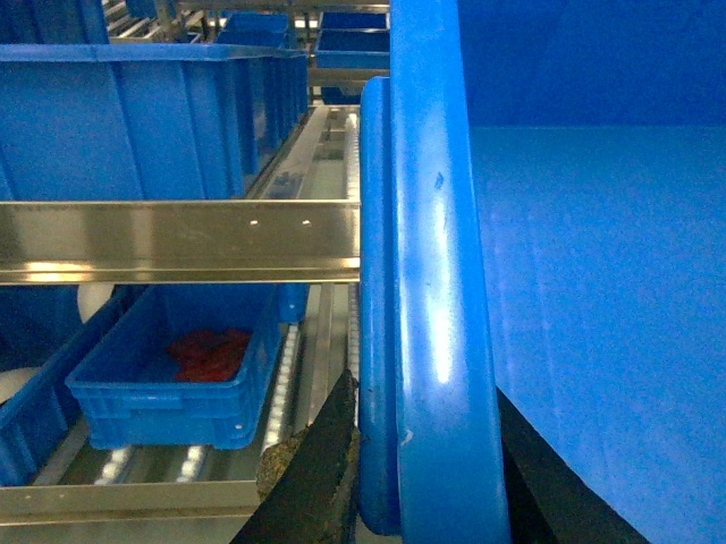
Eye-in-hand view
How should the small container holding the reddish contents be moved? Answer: It should be kept level and lifted steadily so that its contents do not spill out.
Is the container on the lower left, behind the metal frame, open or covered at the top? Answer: The container on the lower left is open at the top.
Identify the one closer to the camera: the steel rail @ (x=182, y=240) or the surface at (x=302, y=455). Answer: The surface at (x=302, y=455).
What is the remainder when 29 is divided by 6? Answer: The remainder is 5.
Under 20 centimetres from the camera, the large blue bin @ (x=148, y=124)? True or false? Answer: False.
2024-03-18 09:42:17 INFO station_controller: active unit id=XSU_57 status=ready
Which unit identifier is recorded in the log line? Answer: The recorded unit identifier is XSU_57.
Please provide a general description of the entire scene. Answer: The view shows several blue containers on and around a metal frame with horizontal bars and rollers. A large blue surface with a rounded edge fills much of the right side, and dark gripper parts appear at the bottom. A smaller blue container on the lower left holds something reddish.
